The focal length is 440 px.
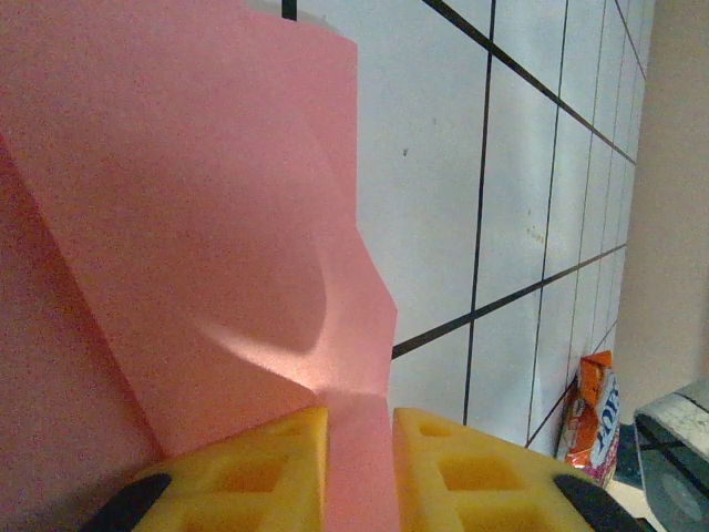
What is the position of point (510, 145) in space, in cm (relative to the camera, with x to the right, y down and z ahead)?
(6.7, -5.2, 18.5)

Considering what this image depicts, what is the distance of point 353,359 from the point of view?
11.0 centimetres

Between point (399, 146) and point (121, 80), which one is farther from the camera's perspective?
point (399, 146)

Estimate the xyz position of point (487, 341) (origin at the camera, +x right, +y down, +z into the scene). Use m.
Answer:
(0.059, 0.032, 0.190)

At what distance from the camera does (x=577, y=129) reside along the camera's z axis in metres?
0.277

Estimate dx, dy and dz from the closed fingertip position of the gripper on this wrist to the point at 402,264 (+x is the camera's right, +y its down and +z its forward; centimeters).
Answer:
(1.3, -3.5, 3.2)

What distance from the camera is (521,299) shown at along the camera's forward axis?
0.221m

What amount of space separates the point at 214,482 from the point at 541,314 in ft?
0.762

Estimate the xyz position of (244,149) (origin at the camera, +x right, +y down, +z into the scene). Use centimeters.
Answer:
(-1.9, -2.1, 7.7)

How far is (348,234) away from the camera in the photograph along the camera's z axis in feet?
0.338

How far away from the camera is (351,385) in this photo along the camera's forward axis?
4.32 inches

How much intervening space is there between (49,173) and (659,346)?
72.4 cm

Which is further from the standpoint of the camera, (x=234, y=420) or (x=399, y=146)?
(x=399, y=146)

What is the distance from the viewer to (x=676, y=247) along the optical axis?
1.888ft

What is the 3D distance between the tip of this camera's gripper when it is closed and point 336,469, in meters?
0.020

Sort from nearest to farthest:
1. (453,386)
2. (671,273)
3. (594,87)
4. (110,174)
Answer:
(110,174)
(453,386)
(594,87)
(671,273)

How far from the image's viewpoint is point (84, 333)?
61mm

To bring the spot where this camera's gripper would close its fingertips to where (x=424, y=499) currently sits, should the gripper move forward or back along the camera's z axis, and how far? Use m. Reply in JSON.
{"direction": "back", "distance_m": 0.035}

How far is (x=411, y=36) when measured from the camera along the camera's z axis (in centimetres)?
11.7

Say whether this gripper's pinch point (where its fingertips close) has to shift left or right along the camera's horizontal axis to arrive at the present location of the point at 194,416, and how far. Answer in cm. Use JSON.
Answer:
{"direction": "left", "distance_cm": 2.9}

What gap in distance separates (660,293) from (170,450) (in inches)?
26.99

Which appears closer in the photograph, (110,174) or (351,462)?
(110,174)

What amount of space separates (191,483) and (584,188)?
12.87 inches

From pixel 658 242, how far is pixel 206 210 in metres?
0.673

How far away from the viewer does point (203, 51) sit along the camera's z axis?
2.73 inches

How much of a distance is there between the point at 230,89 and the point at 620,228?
53.4 centimetres

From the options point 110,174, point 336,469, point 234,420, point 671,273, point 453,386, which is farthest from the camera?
point 671,273
